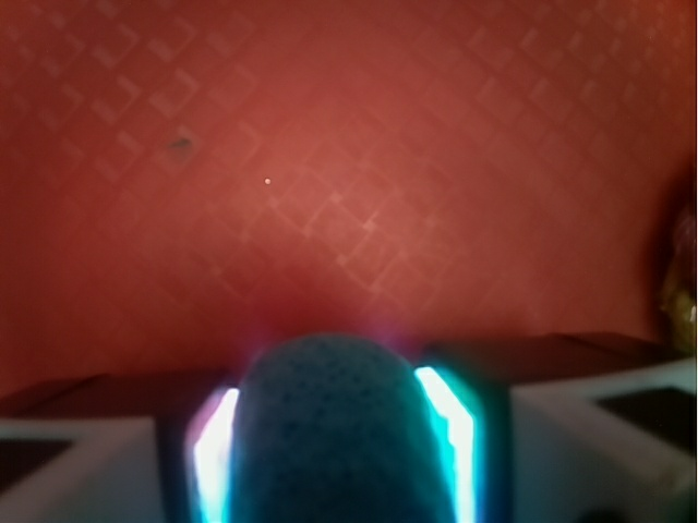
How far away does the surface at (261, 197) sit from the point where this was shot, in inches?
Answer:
Approx. 2.4 in.
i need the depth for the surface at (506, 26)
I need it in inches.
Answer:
Approx. 2.5 in.
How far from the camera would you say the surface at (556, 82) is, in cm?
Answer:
Approx. 6.4 cm.
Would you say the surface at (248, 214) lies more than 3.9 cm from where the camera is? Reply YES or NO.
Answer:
YES.
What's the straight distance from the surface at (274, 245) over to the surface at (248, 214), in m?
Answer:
Approx. 0.007 m.
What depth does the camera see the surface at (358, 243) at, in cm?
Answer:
Approx. 6.2 cm.
